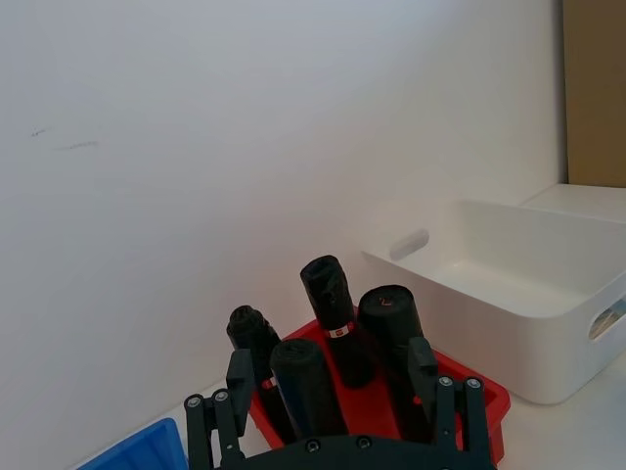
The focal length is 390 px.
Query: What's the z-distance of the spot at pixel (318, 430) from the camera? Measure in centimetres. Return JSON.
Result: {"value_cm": 29.1}
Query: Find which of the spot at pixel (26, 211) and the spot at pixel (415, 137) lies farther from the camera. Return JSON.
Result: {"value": "spot at pixel (415, 137)"}
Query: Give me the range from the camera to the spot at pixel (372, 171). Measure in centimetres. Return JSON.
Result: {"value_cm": 60.9}
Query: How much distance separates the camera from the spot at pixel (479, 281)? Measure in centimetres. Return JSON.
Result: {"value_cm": 58.0}
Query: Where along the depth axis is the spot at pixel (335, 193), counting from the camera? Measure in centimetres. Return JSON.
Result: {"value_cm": 58.4}
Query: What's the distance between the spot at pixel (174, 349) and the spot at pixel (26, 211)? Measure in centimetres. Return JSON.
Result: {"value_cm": 23.7}
